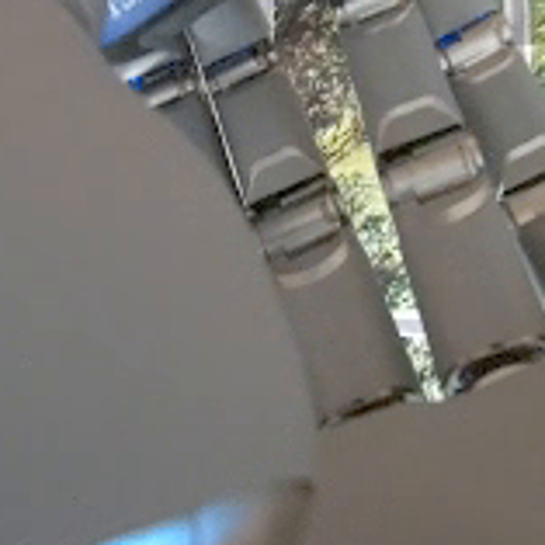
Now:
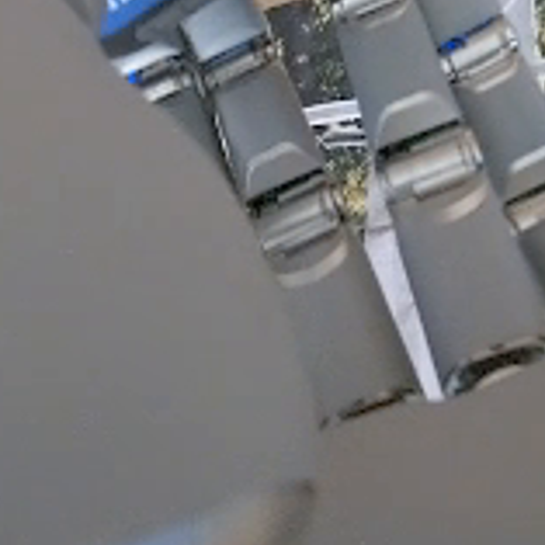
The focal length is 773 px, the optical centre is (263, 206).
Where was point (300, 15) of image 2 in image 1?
out of view
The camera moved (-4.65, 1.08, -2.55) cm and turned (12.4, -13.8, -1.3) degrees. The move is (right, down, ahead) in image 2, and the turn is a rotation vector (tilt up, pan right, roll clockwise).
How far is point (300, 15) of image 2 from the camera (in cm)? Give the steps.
Match in image 1: out of view, so can't triangulate
Estimated depth: about 52.6 cm
